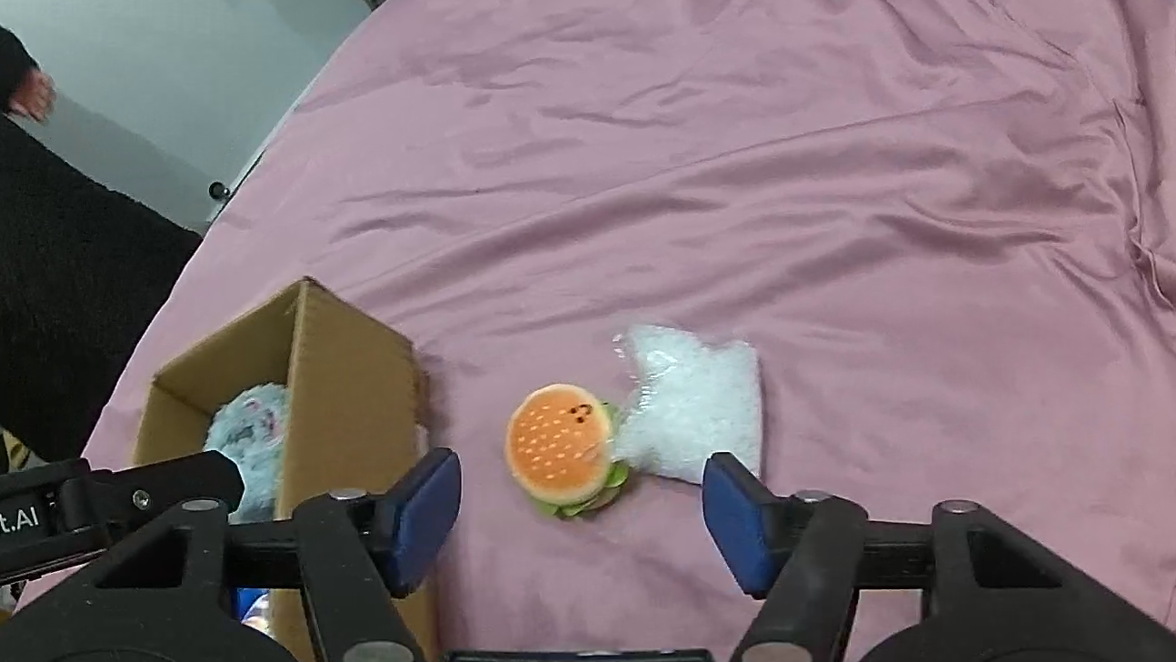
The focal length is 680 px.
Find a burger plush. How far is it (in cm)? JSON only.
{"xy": [564, 450], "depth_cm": 27.9}
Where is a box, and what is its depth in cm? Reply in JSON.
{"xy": [342, 411], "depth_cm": 28.6}
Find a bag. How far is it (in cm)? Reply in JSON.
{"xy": [695, 406], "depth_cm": 26.3}
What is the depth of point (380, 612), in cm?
6.4
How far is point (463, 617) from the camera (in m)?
0.286
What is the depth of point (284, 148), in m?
0.626
